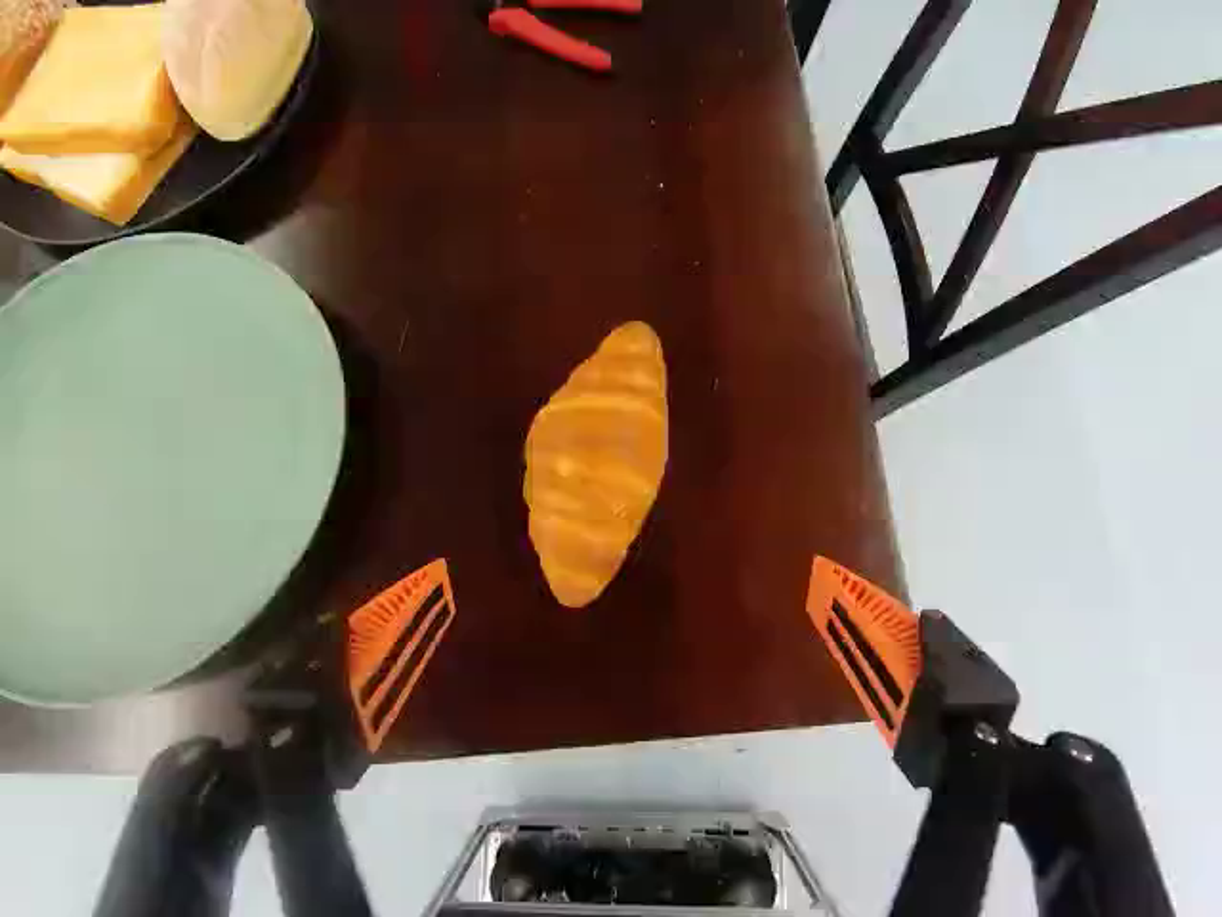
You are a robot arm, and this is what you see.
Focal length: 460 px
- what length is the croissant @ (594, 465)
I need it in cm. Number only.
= 12.0
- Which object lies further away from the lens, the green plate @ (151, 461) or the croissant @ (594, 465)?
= green plate
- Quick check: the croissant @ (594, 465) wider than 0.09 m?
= No.
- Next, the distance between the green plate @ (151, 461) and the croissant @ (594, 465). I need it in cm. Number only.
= 23.7
